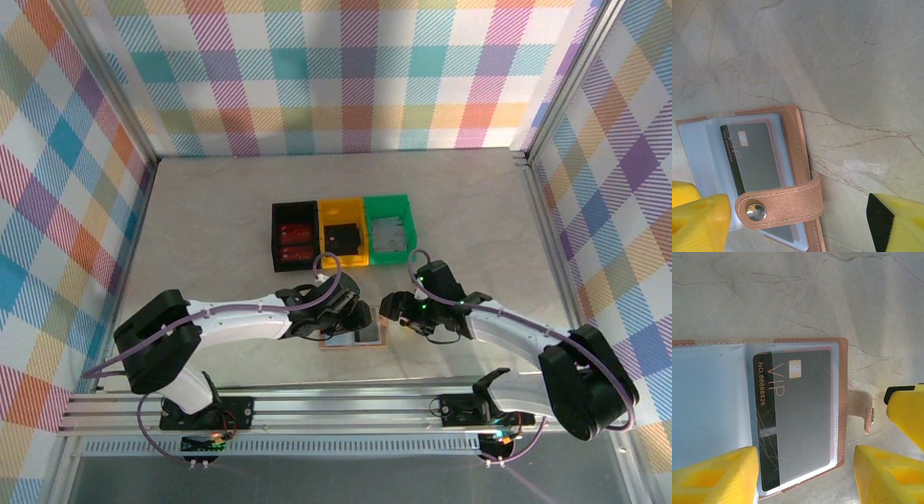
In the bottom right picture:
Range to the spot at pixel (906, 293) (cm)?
18.3 centimeters
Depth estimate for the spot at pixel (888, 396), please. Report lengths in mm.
173 millimeters
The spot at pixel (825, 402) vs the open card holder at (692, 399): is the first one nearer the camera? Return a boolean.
false
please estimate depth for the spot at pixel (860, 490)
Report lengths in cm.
8.4 centimeters
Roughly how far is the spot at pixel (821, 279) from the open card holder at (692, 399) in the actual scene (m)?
0.107 meters
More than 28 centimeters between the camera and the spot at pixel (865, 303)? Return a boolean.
false
